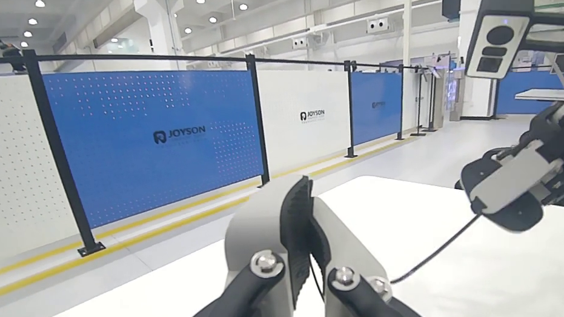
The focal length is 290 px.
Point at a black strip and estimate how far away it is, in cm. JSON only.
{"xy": [29, 57], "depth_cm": 137.0}
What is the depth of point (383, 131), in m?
4.099
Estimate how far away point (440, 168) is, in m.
2.835
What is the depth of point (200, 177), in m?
2.264
